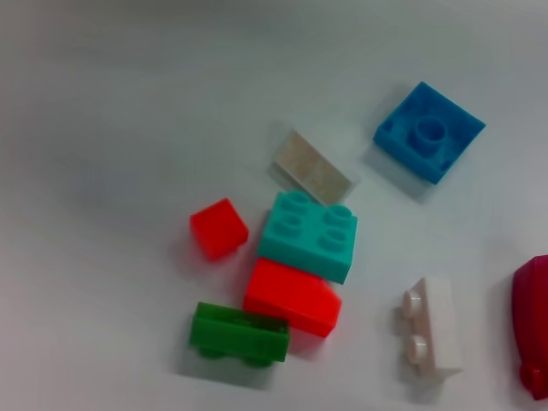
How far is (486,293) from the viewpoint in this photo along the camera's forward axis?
0.730 feet

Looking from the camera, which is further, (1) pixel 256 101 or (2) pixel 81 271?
(1) pixel 256 101

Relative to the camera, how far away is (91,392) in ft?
0.626

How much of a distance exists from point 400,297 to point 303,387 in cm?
4.9

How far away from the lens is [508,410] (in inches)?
8.07

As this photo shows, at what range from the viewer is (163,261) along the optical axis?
213 millimetres

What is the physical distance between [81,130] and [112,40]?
0.046 m

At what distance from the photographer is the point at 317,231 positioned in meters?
0.206

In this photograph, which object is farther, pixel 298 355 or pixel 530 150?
pixel 530 150

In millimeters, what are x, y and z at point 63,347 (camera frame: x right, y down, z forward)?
(-69, 47, 196)

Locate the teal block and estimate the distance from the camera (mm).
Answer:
(307, 235), 203 mm

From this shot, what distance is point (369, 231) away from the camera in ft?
0.748

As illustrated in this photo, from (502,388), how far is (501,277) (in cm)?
4.1

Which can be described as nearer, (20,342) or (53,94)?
(20,342)

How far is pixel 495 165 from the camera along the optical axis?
0.813 feet

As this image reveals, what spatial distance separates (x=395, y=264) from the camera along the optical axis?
22.3 centimetres

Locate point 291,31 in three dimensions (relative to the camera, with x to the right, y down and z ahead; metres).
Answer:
(0.008, -0.077, 0.267)
